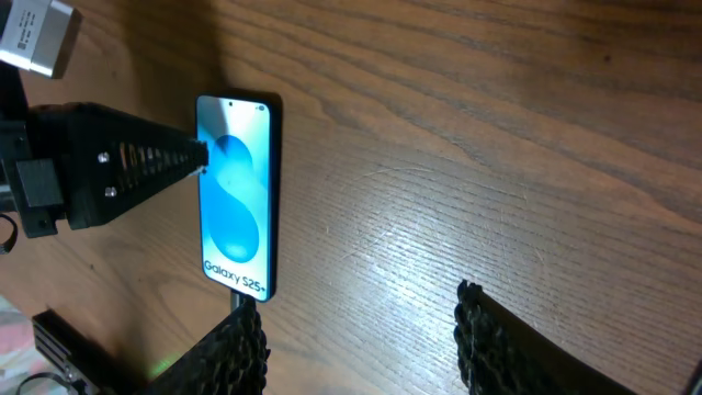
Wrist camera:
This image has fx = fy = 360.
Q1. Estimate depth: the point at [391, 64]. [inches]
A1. 7.9 inches.

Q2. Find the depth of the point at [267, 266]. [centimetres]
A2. 26.9 centimetres.

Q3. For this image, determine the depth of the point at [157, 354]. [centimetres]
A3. 39.6 centimetres.

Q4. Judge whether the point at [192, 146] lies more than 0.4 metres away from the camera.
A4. No.

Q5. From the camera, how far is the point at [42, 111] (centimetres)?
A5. 19.5 centimetres.

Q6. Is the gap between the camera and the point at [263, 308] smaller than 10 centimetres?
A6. No.

